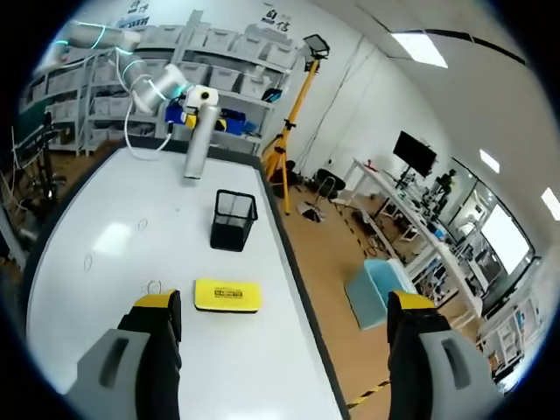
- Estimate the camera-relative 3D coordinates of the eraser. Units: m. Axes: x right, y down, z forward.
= (-0.090, 0.129, 0.263)
